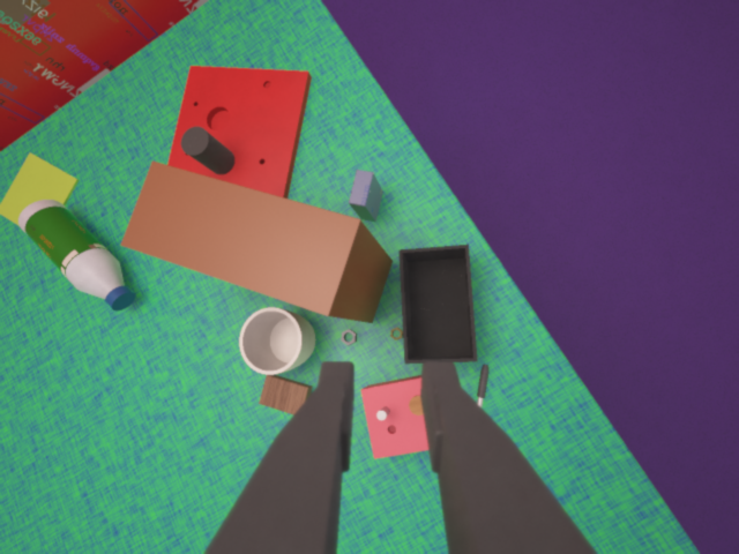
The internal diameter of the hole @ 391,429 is 0.009 m.
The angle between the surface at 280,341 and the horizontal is 0 degrees.
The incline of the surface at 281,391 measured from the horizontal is 0 degrees.
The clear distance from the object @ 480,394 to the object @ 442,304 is 0.010 m.
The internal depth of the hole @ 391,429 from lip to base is 0.009 m.
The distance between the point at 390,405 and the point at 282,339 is 0.156 m.
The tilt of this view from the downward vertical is 14 degrees.
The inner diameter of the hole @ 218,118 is 0.033 m.
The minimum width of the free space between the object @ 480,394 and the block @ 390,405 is 0.034 m.
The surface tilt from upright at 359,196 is 89 degrees.
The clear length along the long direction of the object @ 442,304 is 0.108 m.
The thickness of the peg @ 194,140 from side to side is 0.035 m.
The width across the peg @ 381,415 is 0.009 m.
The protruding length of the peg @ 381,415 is 0.025 m.
